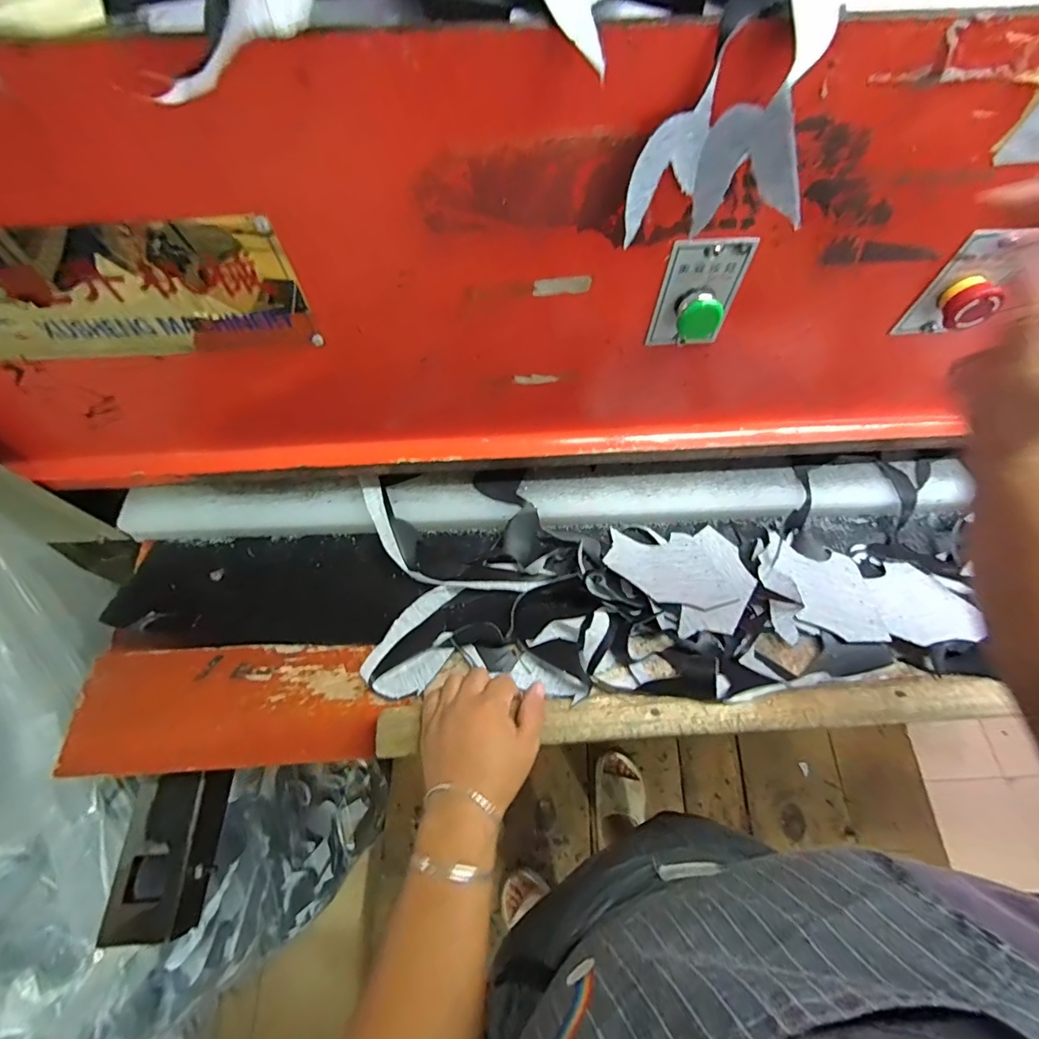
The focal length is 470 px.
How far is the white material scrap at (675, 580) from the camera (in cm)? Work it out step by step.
Opposite edges: (617, 531), (725, 635)
Real size: about 16.4 cm
Apparent size = sqrt((725 - 617)^2 + (635 - 531)^2) = 150 px
Depth = focal length * real size / apparent size = 470 * 16.4 / 150 = 51.4 cm
